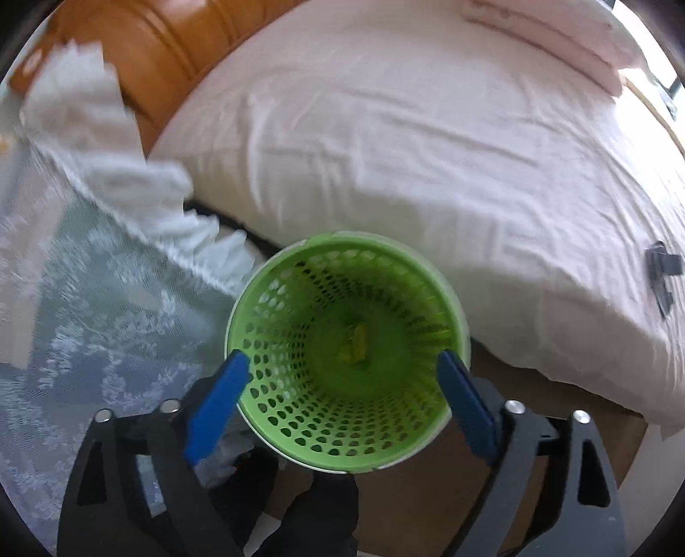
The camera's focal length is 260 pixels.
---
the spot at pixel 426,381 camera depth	33.1 centimetres
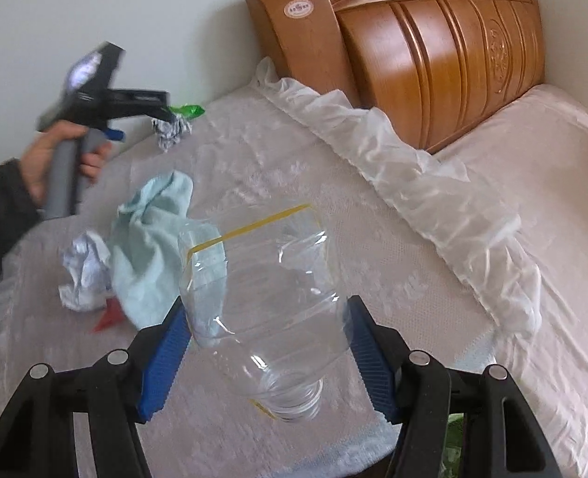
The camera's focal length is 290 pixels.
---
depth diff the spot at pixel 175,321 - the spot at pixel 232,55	-38.5 centimetres
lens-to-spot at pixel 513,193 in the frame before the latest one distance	30.0 centimetres
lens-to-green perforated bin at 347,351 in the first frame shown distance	48.4 centimetres
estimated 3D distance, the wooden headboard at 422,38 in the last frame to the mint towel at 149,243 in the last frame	68.1 centimetres
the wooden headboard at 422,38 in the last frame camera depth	49.2 centimetres
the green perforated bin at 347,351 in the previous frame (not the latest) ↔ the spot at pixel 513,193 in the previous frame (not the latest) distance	39.2 centimetres
